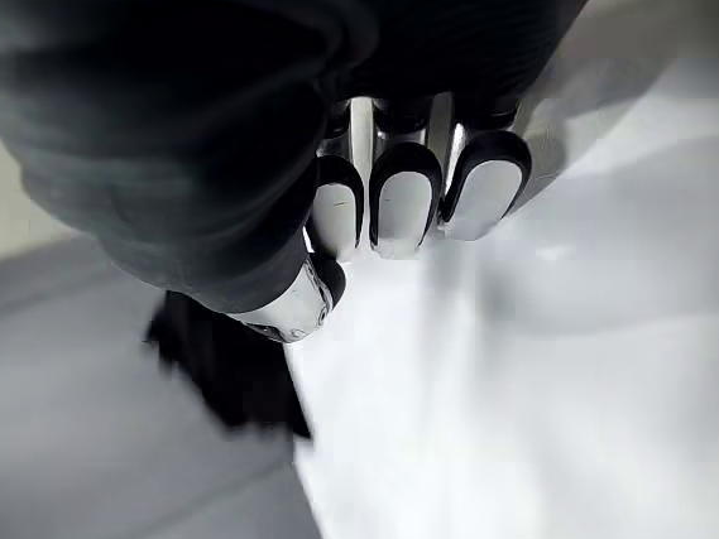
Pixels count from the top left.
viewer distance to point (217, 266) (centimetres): 6.5
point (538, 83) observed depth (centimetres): 13.6
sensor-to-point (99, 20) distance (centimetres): 3.8
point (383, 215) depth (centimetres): 11.2
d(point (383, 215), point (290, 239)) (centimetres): 4.4
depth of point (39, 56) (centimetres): 3.9
